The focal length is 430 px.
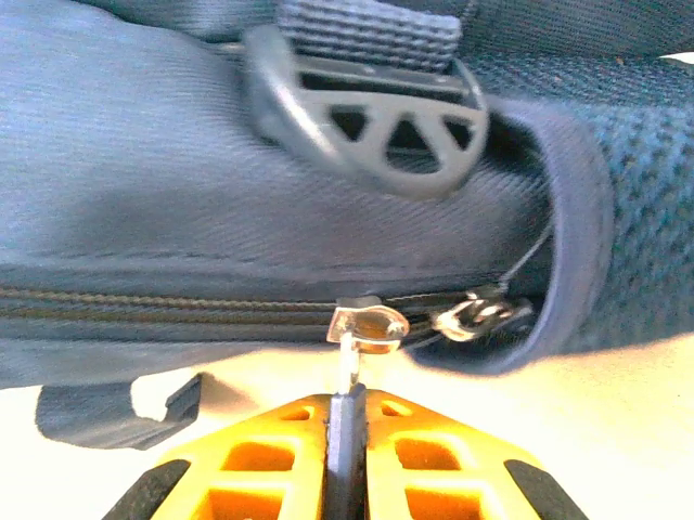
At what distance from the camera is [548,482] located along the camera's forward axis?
0.06 meters

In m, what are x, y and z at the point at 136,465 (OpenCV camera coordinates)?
(-0.121, 0.117, 0.238)

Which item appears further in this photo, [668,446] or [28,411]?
[28,411]

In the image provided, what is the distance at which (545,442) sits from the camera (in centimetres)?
18.3

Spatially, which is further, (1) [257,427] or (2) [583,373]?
(2) [583,373]

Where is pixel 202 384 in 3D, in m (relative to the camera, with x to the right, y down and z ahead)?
(-0.088, 0.075, 0.253)

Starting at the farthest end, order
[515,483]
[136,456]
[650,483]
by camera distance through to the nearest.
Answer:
1. [136,456]
2. [650,483]
3. [515,483]

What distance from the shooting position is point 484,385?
0.672ft

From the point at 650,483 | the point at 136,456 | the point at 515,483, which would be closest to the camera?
the point at 515,483

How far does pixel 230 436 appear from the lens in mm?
71

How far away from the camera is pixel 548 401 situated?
0.19m

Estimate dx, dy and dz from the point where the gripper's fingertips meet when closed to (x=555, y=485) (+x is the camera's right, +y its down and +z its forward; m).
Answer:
(0.028, -0.004, -0.035)

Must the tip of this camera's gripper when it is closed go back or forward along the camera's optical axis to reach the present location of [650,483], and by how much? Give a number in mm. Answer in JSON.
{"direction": "forward", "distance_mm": 70}

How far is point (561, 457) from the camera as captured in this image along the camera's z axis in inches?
7.00

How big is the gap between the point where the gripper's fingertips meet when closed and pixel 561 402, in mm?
138

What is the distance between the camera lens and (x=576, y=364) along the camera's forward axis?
7.75 inches

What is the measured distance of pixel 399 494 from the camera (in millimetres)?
56

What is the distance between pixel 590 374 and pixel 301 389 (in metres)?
0.14

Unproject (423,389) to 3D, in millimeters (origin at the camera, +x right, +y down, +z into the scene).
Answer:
(37, 66, 213)

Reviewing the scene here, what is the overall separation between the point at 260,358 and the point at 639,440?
0.19 meters

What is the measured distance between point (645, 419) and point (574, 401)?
27 mm

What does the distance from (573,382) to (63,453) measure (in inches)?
11.55

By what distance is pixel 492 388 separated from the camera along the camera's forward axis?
203mm

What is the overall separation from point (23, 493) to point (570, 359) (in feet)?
1.04

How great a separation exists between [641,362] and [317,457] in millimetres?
184

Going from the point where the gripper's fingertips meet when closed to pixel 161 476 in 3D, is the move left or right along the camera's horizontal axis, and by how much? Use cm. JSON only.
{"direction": "left", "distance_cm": 2.8}

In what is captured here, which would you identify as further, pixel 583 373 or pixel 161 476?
pixel 583 373
